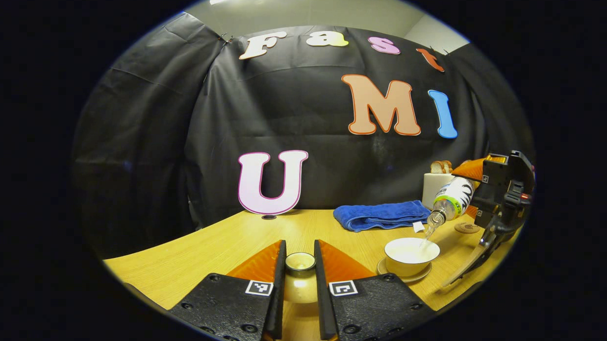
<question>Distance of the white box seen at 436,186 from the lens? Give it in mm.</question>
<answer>473</answer>
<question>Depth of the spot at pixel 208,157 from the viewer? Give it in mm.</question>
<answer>688</answer>
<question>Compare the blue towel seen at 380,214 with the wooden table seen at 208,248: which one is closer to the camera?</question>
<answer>wooden table</answer>
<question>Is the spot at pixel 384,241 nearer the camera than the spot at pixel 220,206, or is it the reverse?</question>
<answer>spot at pixel 384,241</answer>
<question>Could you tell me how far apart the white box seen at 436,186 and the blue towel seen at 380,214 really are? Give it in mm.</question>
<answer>302</answer>
